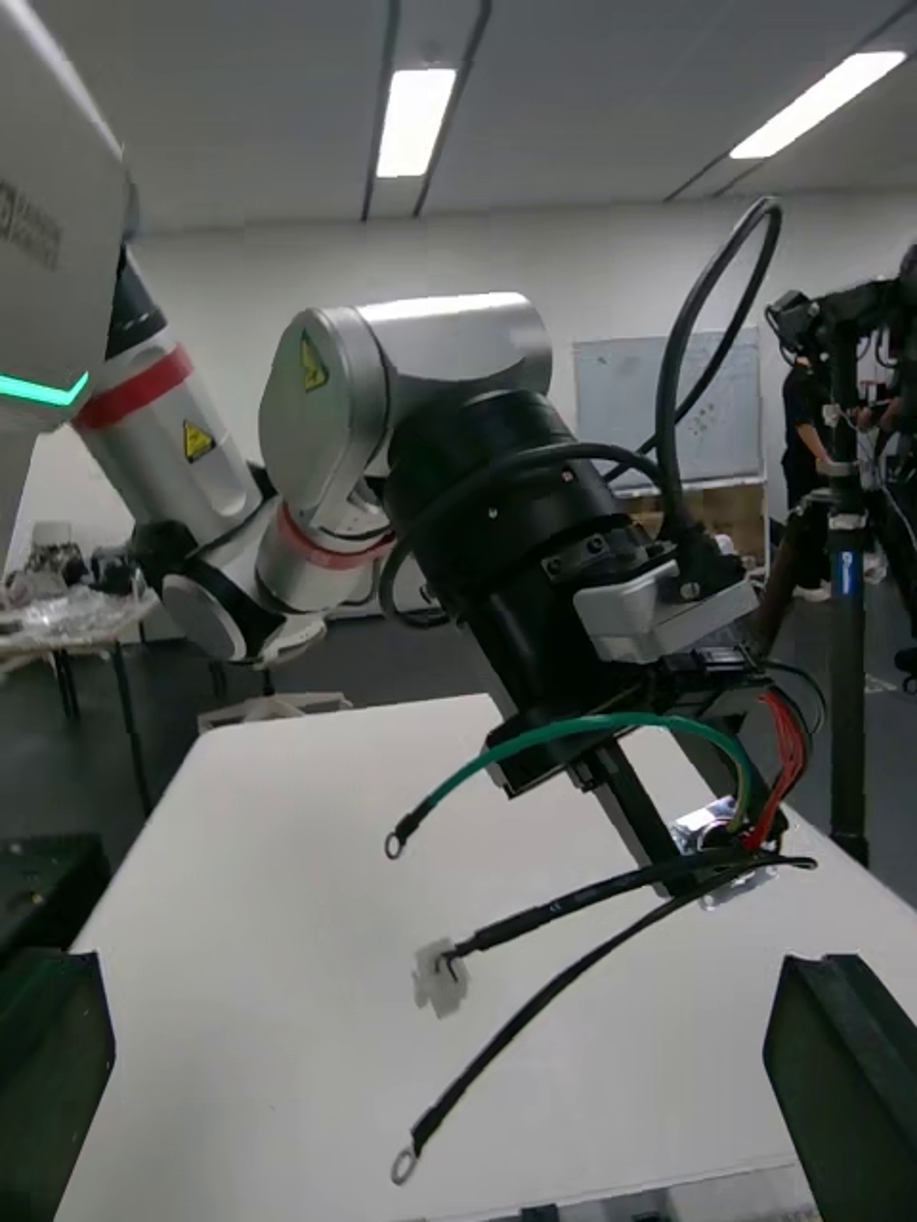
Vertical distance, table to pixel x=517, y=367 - 43.0 centimetres
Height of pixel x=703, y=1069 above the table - 0.0 centimetres
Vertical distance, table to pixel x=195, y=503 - 38.3 centimetres
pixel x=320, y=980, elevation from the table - 0.0 centimetres
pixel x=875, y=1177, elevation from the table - 31.5 centimetres
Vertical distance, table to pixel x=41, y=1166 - 32.1 centimetres
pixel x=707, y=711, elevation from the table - 29.3 centimetres
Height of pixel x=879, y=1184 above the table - 31.5 centimetres
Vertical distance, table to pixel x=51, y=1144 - 32.1 centimetres
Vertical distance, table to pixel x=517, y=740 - 29.2 centimetres
